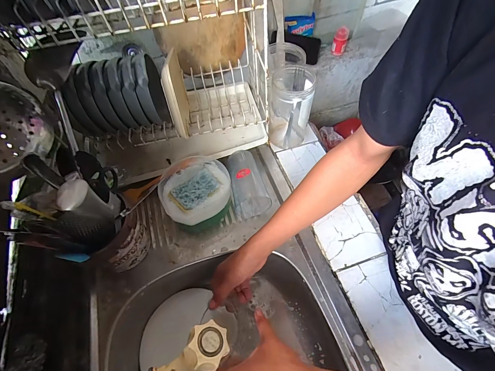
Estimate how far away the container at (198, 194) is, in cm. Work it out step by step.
Edge pixels: (195, 155), (195, 232)
Physical size ≈ 16.2 cm
Apparent size = 232 - 155 = 77 px
Focal length ≈ 260 px
Distance = focal length * physical size / apparent size = 260 * 16.2 / 77 = 54.7 cm
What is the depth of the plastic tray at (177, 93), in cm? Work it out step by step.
Edge pixels: (169, 52), (186, 138)
Physical size ≈ 19.5 cm
Apparent size = sqrt((186 - 169)^2 + (138 - 52)^2) = 88 px
Distance = focal length * physical size / apparent size = 260 * 19.5 / 88 = 57.6 cm
